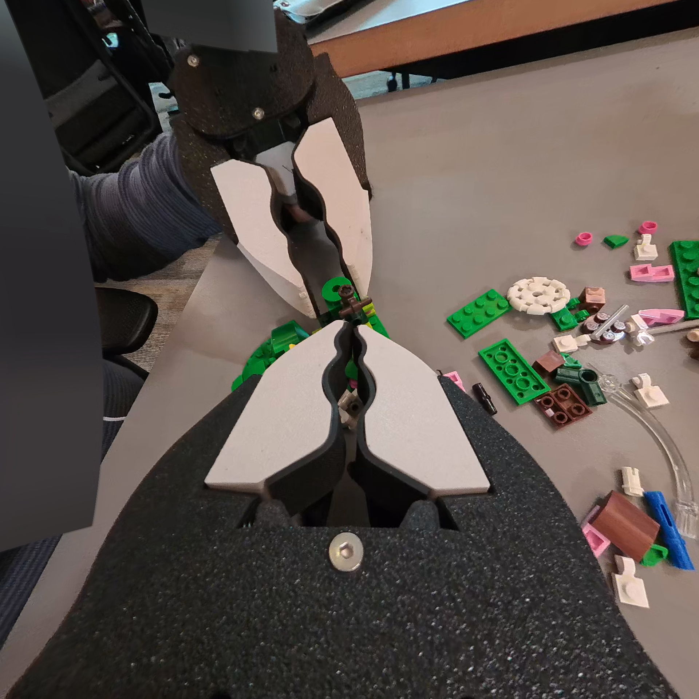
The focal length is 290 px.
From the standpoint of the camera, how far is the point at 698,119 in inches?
7.53

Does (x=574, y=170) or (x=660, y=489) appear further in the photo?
(x=574, y=170)

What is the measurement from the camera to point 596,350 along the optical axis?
0.469 feet

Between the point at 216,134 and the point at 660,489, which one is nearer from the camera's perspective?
the point at 660,489

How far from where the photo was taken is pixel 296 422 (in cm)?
7.8

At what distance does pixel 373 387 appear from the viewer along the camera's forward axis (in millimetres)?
90

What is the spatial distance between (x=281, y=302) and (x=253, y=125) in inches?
4.01

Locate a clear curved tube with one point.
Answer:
(661,435)

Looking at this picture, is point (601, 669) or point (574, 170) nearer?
point (601, 669)

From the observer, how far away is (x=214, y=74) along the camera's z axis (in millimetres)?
146

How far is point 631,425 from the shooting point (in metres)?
0.126

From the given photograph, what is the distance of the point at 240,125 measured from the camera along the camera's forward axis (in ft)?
0.481

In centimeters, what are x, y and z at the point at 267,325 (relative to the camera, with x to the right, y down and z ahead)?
(-5.8, -1.7, 20.7)

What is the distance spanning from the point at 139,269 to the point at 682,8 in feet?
1.756

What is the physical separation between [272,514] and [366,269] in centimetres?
12.5

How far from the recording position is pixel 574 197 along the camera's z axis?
0.189 m

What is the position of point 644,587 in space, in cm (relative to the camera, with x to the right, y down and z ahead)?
(10.4, 8.4, 10.3)

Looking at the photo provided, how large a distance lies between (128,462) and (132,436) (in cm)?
1.6
